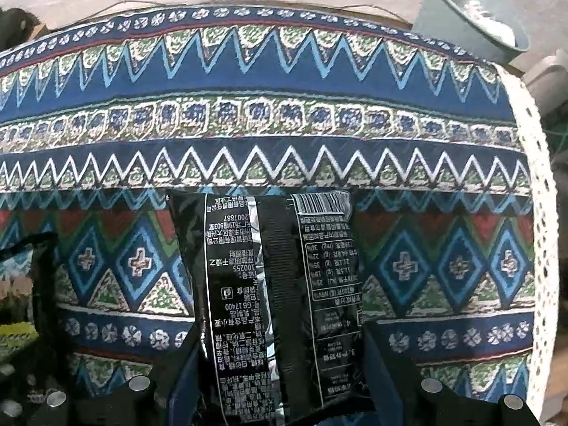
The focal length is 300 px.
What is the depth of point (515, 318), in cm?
13.4
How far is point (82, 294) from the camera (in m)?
0.144
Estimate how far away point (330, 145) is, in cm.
15.7
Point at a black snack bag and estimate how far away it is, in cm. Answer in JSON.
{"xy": [272, 265], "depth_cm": 10.5}
